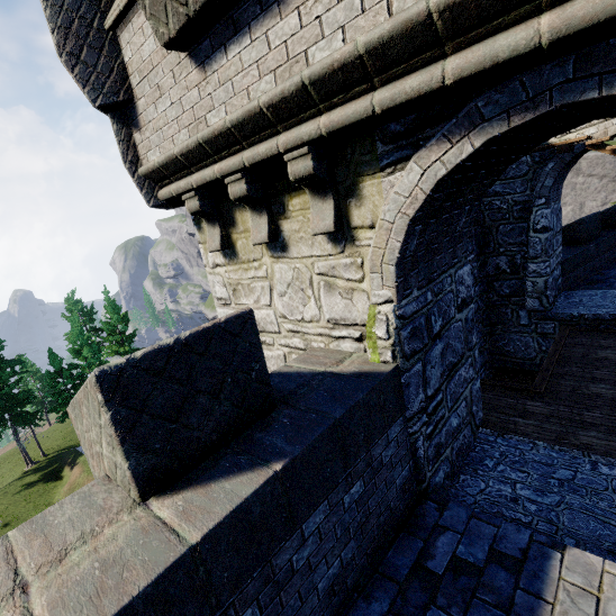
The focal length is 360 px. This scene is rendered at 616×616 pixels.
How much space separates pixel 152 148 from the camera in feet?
15.8

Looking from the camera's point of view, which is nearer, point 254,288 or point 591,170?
point 254,288

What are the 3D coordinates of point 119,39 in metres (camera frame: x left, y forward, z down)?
(2.39, 4.51, -3.39)

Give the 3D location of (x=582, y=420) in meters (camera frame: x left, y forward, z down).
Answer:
(-4.15, 5.60, 1.72)

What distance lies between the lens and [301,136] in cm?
332

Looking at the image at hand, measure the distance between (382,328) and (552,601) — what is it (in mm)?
2581

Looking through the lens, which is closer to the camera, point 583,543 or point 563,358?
point 583,543

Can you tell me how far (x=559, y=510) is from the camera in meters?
4.21

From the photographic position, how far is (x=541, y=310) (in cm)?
1008

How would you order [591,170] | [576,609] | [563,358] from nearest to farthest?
1. [576,609]
2. [563,358]
3. [591,170]

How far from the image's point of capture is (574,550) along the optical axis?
10.8 feet

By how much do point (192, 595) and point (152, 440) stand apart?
37.2 inches

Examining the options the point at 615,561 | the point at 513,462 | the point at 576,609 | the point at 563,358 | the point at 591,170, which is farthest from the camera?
the point at 591,170

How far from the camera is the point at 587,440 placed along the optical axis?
5.19m

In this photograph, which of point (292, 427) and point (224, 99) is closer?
point (292, 427)

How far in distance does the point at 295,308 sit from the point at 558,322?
8695mm

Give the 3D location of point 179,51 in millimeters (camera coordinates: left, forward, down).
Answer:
(1360, 3772, -2696)

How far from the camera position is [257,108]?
3.39 meters

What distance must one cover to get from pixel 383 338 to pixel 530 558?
233 centimetres

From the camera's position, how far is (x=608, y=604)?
285 cm

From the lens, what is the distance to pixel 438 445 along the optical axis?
4486mm

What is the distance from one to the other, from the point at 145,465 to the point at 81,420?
2.70 ft

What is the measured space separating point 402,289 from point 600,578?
2911 mm
